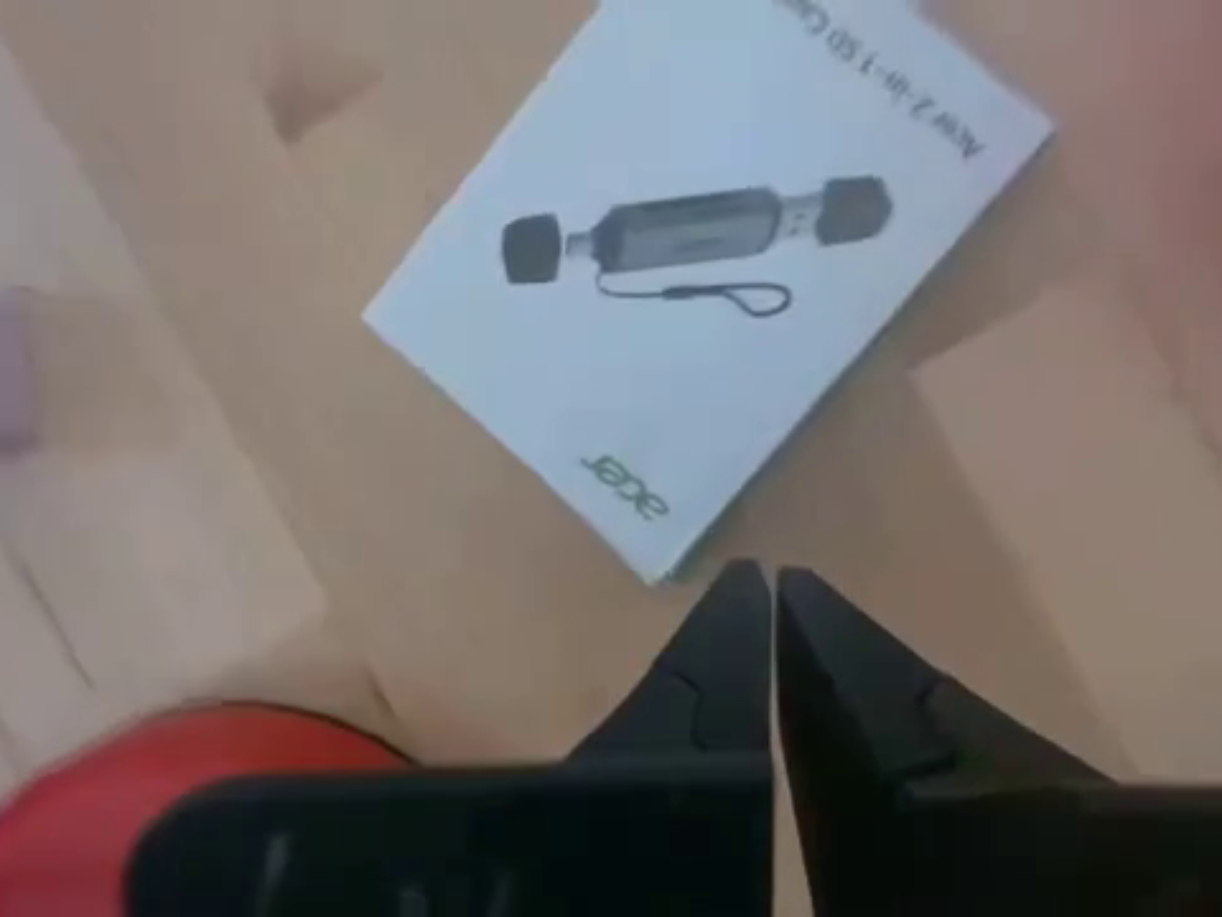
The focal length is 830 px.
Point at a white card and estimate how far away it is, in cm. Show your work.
Location: (742, 169)
Edge pixels: (539, 85), (855, 358)
Span in pixels = sqrt((855 - 539)^2 + (358 - 85)^2) = 418 px
Real span: about 8.7 cm
Distance from the camera = focal length * real span / span in pixels = 830 * 8.7 / 418 = 17.3 cm
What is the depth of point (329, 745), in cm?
18.3
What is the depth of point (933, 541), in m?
0.178
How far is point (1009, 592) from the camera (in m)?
0.177
